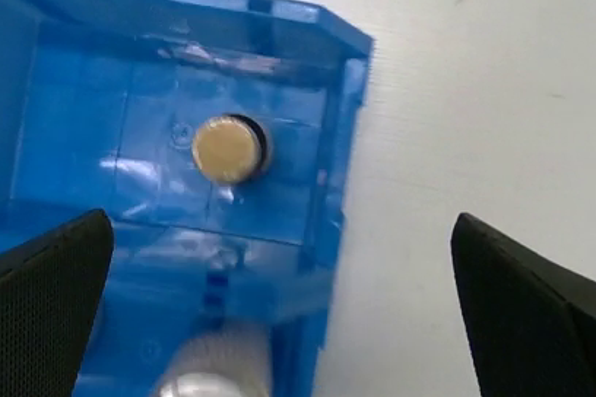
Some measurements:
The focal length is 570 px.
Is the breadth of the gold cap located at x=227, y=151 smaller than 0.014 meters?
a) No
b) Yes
a)
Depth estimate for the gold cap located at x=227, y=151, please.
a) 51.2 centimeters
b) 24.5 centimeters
b)
